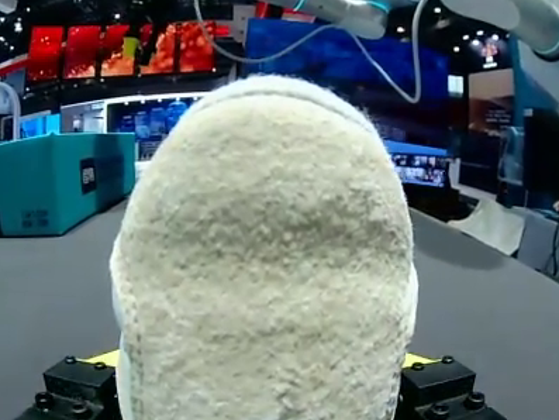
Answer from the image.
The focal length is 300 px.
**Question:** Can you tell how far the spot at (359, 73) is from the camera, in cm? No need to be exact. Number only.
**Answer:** 235

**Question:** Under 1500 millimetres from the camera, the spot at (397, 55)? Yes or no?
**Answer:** No

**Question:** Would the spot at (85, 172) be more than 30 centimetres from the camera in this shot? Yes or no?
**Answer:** Yes

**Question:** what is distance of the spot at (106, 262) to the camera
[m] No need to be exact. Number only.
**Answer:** 0.26

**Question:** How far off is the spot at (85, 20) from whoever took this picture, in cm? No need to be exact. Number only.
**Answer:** 380

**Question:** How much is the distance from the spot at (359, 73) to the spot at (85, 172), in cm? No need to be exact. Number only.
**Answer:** 247

